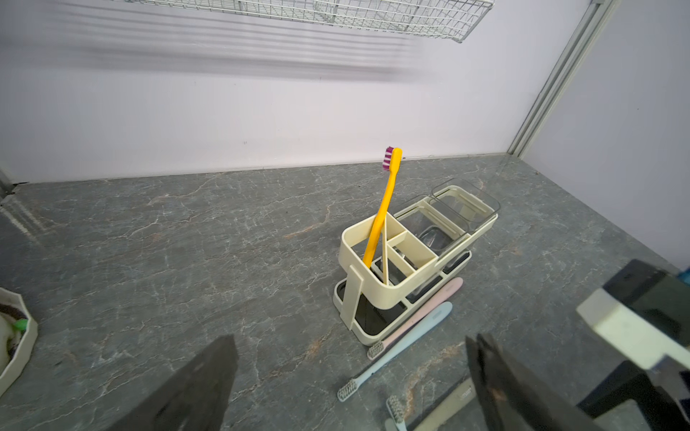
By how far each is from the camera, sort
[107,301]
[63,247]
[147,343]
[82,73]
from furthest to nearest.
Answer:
[82,73] > [63,247] > [107,301] > [147,343]

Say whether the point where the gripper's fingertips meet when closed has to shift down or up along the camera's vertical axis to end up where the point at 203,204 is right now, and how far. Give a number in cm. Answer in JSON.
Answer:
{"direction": "up", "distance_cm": 6.3}

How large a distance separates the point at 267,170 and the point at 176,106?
0.606ft

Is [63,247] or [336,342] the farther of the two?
[63,247]

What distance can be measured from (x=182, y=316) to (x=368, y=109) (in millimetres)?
492

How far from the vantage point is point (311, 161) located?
57.9cm

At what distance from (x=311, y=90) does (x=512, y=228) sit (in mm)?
474

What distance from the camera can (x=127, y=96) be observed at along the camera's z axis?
0.403 meters

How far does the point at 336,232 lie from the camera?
0.409 m

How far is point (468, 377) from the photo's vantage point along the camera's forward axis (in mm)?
274

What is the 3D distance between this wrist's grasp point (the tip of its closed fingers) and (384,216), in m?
0.191

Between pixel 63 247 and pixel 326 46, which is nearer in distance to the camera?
pixel 63 247

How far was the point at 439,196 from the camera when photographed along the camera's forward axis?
1.169 feet

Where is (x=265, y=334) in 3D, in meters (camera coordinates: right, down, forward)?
(-0.096, 0.132, 0.281)

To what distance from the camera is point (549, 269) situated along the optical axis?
409 millimetres

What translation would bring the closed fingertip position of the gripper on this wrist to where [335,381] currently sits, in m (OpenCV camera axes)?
(-0.014, 0.116, 0.160)

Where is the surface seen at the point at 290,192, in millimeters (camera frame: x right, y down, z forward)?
(-111, -37, 471)

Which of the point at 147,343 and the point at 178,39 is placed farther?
the point at 178,39

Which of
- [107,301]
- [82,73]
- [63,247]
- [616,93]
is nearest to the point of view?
[107,301]

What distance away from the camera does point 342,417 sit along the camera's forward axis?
23.5cm

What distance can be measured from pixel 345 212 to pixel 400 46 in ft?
1.113

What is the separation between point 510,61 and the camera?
587 millimetres

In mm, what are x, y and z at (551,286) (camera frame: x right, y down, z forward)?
(323, 110, 384)

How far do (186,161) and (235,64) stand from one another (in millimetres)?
206

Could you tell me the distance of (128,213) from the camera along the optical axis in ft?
1.260

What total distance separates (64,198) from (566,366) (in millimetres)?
760

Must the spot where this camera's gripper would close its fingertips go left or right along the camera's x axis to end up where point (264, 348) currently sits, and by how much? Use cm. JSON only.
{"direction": "left", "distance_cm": 9.3}
